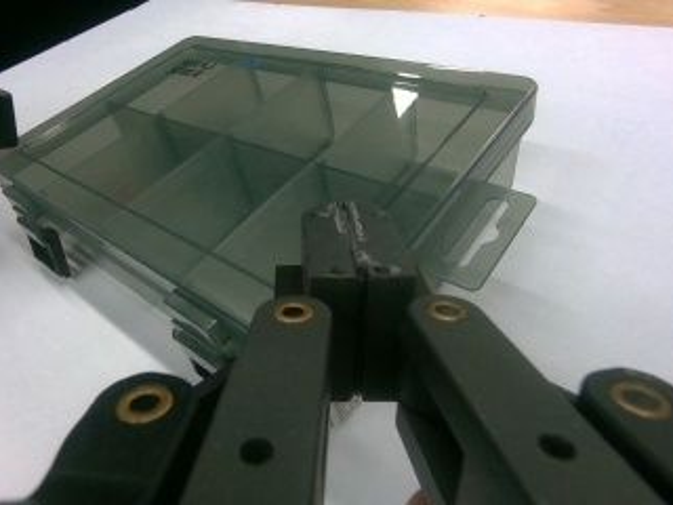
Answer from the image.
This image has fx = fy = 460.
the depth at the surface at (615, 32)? 28.3 centimeters
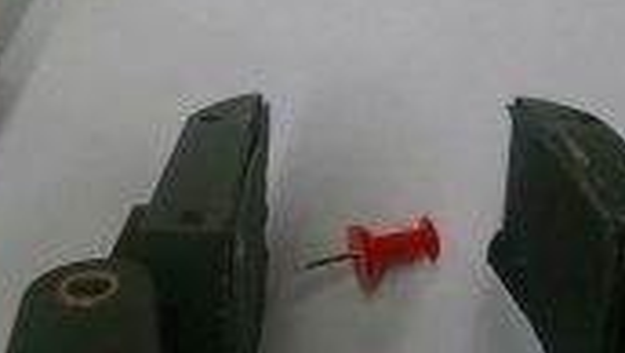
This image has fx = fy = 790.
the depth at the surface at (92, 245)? 12.2 centimeters
